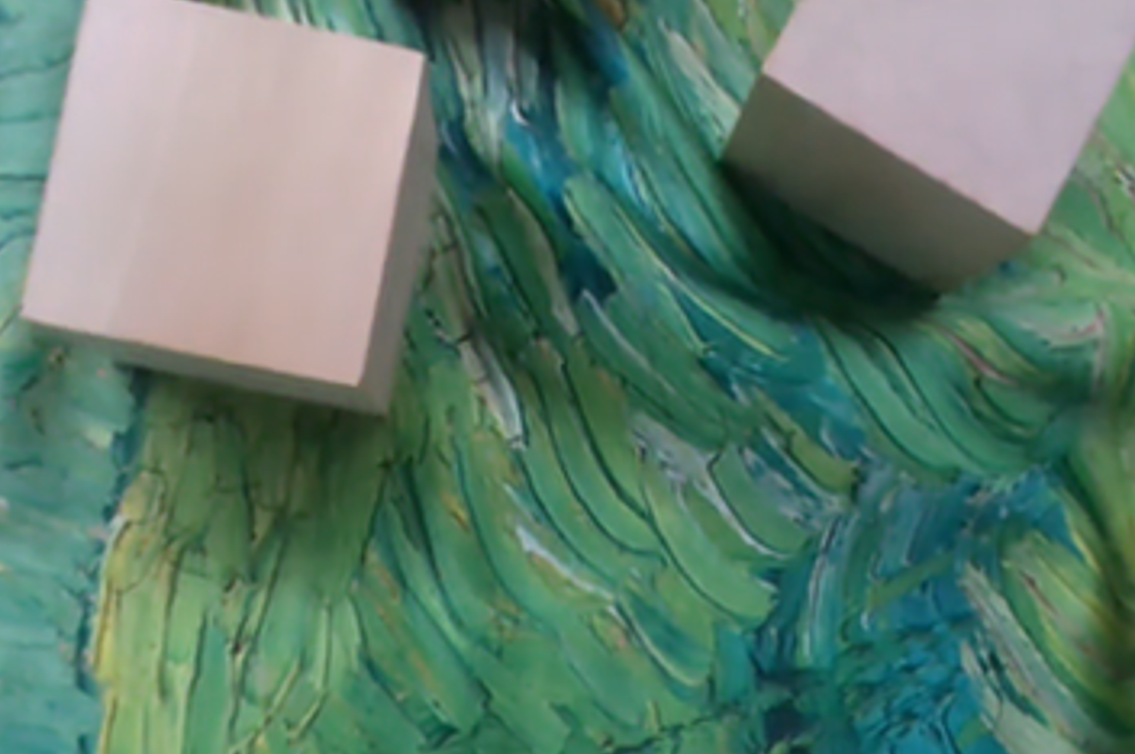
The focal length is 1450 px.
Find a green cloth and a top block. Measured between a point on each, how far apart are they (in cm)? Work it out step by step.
Green cloth: pixel (88, 633), depth ~ 30.1 cm
Top block: pixel (230, 243), depth ~ 25.0 cm
Difference across the image ~ 8.3 cm
Depth difference = 30.1 - 25.0 = 5.1 cm
Straight-line distance = sqrt(difference across the image**2 + depth difference**2) = sqrt(8.3**2 + 5.1**2) = 9.7 cm
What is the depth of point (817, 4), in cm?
25.9
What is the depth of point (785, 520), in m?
0.311
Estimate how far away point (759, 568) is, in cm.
31.3
